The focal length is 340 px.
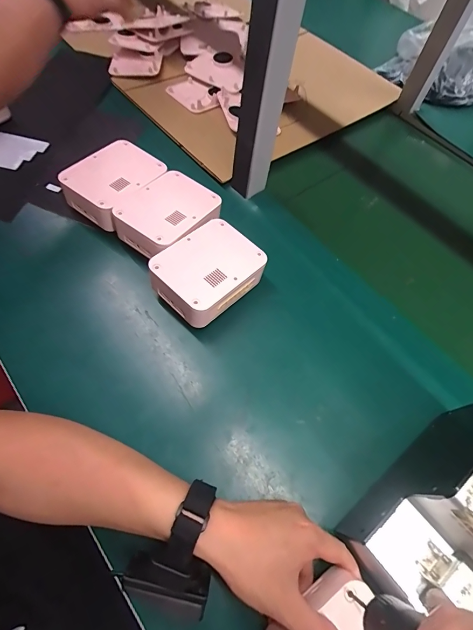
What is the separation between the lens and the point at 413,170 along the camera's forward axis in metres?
0.735

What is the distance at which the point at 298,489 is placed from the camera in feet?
1.192

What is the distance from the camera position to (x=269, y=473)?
1.214 ft

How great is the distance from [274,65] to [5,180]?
44.1 cm

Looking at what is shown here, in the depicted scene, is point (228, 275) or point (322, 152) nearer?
point (228, 275)

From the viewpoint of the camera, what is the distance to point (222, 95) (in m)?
0.629

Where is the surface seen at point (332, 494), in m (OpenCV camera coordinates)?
(0.101, 0.190, 0.362)

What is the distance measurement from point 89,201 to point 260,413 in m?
0.345

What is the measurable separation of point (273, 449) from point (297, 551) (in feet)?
0.381

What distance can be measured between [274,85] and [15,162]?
0.463 m

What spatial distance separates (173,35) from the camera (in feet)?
2.247

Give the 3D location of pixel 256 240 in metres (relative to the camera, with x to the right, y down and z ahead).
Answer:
(0.030, -0.112, 0.519)

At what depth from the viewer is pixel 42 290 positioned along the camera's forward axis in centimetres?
49.3

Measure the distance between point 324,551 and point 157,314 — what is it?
0.312 meters

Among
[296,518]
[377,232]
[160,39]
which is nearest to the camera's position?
[296,518]

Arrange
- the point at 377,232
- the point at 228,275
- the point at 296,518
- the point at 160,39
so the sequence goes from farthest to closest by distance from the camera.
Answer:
the point at 160,39
the point at 377,232
the point at 228,275
the point at 296,518

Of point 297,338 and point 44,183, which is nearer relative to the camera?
point 297,338

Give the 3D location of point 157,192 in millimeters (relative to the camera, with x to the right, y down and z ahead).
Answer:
(-110, -169, 472)

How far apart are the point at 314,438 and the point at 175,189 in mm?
366

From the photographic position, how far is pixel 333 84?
2.445 ft

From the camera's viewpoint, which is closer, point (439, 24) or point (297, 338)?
point (297, 338)

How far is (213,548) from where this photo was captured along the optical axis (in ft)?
0.885

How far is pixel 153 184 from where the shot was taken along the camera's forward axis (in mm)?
477
